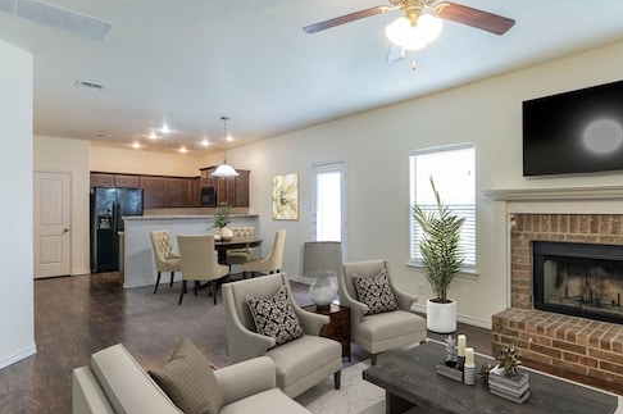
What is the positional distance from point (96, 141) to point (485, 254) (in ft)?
26.9

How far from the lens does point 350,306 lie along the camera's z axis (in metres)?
3.30

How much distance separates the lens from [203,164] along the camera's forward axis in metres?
10.5

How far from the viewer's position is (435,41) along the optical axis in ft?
10.3

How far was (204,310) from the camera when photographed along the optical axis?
5112mm

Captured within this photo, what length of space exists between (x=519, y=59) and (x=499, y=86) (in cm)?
46

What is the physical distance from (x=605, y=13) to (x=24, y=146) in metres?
5.14

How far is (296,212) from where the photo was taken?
699cm

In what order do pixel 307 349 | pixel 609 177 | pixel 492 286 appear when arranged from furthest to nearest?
pixel 492 286 → pixel 609 177 → pixel 307 349

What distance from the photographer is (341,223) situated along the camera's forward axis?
600 centimetres

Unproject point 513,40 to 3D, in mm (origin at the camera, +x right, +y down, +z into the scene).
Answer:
(1766, -1450, 3069)

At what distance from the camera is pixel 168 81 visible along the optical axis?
14.4 ft

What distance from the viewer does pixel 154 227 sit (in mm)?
7111

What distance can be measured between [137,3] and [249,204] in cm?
594

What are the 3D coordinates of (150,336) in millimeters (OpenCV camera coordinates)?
(-1739, 1427, 4173)

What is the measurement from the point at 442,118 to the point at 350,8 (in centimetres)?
228

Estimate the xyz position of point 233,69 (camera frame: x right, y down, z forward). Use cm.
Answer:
(-79, -143, 397)

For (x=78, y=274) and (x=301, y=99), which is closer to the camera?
(x=301, y=99)

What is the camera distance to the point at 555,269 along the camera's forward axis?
3.53 metres

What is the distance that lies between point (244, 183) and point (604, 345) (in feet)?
23.3

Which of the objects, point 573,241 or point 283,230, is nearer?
point 573,241

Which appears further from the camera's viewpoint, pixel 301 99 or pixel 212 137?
pixel 212 137

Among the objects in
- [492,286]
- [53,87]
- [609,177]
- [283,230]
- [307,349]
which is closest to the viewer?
[307,349]
